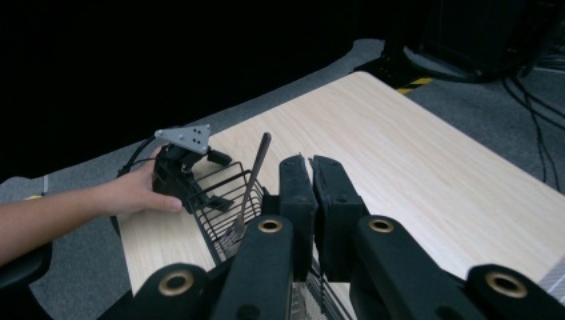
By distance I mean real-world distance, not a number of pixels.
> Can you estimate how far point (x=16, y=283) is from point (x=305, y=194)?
The estimated distance from point (x=16, y=283) to point (x=305, y=194) is 47.6 cm.
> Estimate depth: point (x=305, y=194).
From where the picture was taken, point (x=305, y=194) is about 8.2 cm away.
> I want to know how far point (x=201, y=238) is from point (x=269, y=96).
The segment joining point (x=201, y=238) and point (x=269, y=96) has a length of 119.0 cm.
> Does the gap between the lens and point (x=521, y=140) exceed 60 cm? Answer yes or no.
yes
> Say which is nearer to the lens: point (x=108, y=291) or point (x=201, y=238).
In the depth comparison of point (x=108, y=291) and point (x=201, y=238), the closer one is point (x=201, y=238).
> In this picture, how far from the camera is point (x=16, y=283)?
The camera sees point (x=16, y=283) at a depth of 37.1 cm.
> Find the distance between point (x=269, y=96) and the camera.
The estimated depth of point (x=269, y=96) from the camera is 154.0 cm.
